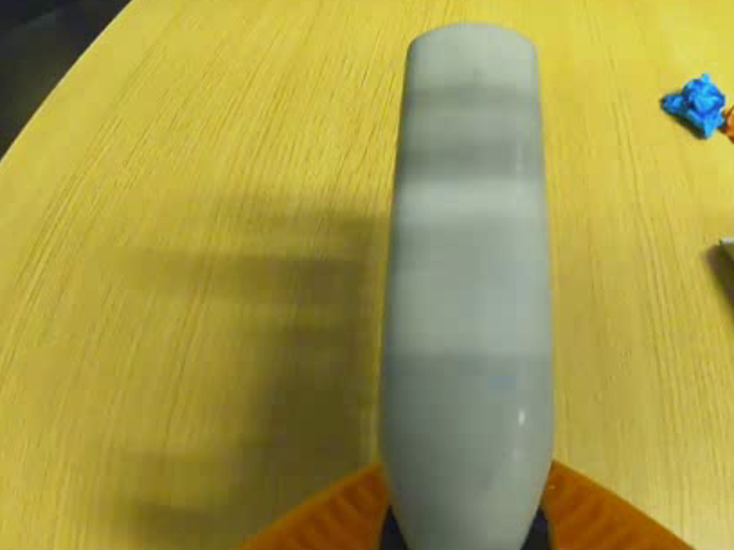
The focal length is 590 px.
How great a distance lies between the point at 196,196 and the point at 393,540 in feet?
0.872

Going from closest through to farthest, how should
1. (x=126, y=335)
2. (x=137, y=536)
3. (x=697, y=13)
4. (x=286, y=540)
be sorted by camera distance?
(x=286, y=540), (x=137, y=536), (x=126, y=335), (x=697, y=13)

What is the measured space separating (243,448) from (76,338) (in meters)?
0.114

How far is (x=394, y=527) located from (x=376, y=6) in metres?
0.444

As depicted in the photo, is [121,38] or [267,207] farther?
[121,38]

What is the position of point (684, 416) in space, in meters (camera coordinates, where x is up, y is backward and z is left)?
(-0.082, -0.238, -0.147)

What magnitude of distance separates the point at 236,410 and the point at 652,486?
7.57 inches

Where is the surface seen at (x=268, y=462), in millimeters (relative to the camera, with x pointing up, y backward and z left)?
(-95, -243, 46)

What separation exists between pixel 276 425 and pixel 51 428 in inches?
4.77

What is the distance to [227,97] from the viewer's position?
37.3cm

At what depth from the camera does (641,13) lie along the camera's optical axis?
1.361ft

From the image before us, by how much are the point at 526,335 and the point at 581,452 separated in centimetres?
16.0

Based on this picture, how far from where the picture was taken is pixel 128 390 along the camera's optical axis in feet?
0.865

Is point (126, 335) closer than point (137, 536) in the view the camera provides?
No

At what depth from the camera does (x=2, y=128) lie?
1.419 feet

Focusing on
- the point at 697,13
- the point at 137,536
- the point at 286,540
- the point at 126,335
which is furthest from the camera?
the point at 697,13

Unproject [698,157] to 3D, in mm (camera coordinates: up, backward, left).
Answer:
(84, -326, -218)

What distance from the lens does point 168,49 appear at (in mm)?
412

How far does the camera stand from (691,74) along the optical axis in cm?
37.0

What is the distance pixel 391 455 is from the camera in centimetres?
11.2

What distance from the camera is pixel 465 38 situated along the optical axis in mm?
135

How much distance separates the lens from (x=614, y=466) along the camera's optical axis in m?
0.231
